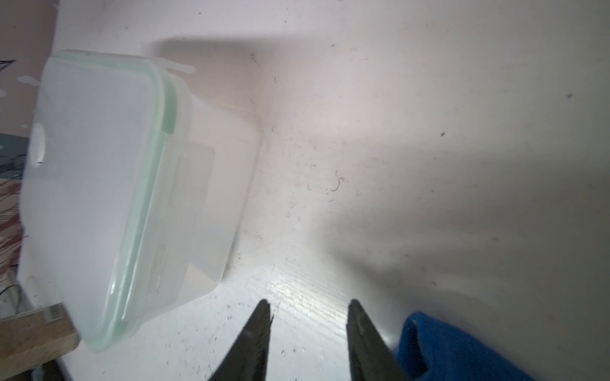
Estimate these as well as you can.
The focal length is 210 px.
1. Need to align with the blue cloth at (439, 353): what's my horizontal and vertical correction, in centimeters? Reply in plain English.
In the wrist camera view, aligning the jaws with the blue cloth at (439, 353) takes a move of 5.8 cm to the right and 1.3 cm down.
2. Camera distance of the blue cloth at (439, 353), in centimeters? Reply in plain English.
In camera coordinates, the blue cloth at (439, 353) has a depth of 9.2 cm.
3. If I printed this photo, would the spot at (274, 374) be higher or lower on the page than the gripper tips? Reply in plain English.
In the photo, the spot at (274, 374) appears lower than the gripper tips.
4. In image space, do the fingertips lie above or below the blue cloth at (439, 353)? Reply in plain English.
In the picture, the fingertips are above the blue cloth at (439, 353).
